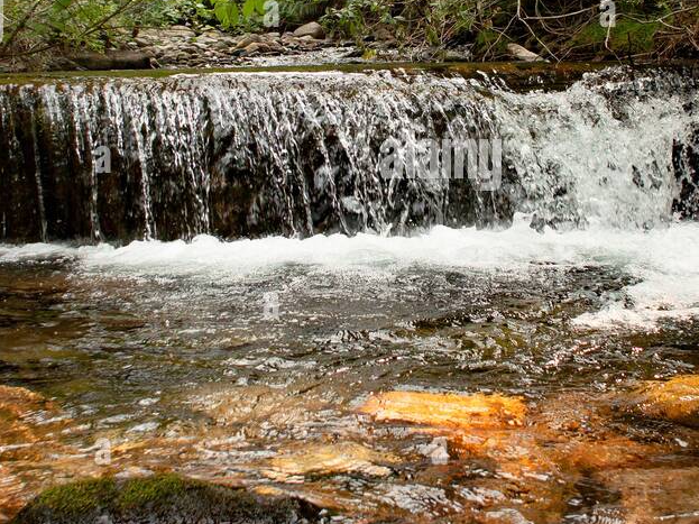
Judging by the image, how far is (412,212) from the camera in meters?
8.80

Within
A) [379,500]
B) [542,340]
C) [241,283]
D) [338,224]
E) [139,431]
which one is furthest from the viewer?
[338,224]

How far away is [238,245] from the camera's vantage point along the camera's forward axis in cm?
855

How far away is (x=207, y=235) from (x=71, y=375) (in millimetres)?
3669

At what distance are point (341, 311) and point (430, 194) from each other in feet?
9.03

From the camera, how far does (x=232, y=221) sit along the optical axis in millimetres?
8913

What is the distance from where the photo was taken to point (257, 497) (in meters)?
3.63

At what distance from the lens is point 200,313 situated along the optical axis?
6.42 m

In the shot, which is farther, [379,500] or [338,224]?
[338,224]

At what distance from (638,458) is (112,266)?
486 cm

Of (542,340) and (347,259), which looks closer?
(542,340)

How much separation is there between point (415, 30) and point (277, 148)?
12.6 feet

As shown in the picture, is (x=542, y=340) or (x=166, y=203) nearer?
(x=542, y=340)

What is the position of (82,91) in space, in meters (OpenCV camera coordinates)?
(-2.23, -1.44, 8.87)

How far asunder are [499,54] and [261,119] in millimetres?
3502

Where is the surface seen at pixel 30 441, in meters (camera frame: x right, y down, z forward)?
(-1.30, 0.74, 4.43)

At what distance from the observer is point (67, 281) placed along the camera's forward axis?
24.3ft

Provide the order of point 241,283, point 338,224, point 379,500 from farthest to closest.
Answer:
point 338,224 > point 241,283 > point 379,500

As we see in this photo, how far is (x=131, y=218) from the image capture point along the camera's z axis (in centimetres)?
893

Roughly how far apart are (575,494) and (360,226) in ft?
17.2

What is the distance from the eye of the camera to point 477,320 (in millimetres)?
6043

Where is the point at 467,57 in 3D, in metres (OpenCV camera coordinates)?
(1.32, -2.29, 11.43)

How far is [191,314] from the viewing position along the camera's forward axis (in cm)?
641
